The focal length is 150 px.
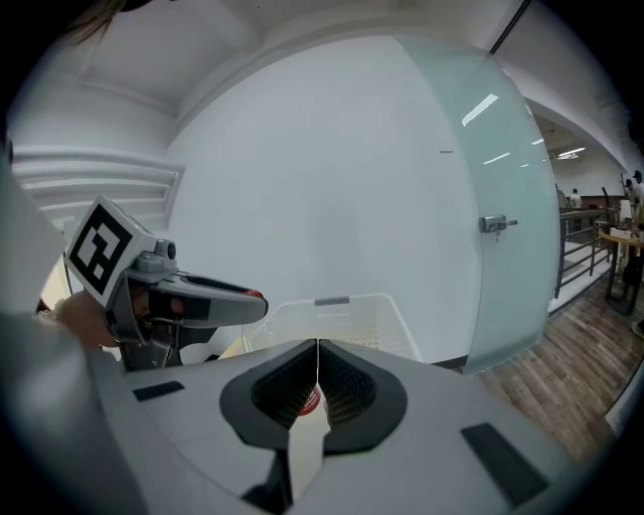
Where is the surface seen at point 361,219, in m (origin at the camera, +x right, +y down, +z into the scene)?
(0.212, -0.222, 0.736)

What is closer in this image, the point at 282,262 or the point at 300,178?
the point at 300,178

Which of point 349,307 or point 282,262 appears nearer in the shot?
point 349,307

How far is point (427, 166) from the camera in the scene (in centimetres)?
59.1

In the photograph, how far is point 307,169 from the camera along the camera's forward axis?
73.7 centimetres

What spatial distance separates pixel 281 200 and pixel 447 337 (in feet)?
4.331

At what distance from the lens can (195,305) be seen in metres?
0.099

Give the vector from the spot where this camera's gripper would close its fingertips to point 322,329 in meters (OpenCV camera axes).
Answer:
(0.014, 0.107, 0.248)

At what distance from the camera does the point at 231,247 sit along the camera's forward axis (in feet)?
3.170

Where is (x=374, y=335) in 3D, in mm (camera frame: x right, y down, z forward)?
(128, 167, 324)

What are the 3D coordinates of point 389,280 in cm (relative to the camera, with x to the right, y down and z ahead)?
(37.5, 8.7, 76.7)

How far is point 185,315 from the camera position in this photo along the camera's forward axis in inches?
3.70

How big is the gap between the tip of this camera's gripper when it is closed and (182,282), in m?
0.125

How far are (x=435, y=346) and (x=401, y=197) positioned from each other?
0.936 meters

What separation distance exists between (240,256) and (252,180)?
0.499 metres

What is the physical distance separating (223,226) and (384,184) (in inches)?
40.70

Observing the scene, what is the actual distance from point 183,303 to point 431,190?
3.051 feet

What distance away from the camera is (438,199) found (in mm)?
616

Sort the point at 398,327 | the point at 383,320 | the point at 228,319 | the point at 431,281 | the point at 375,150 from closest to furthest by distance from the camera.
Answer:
the point at 228,319 < the point at 398,327 < the point at 383,320 < the point at 375,150 < the point at 431,281

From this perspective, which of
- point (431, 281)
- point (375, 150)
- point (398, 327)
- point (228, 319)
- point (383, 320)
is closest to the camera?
point (228, 319)

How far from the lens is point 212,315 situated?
108 mm

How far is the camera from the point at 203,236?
1018mm

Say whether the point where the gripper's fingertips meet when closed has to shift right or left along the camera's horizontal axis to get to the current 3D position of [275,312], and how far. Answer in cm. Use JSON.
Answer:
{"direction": "left", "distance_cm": 9.4}

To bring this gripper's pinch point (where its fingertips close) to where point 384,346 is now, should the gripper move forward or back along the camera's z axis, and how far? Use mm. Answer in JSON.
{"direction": "forward", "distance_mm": 208}

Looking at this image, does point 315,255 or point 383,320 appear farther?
point 315,255

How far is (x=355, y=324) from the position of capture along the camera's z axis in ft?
1.088
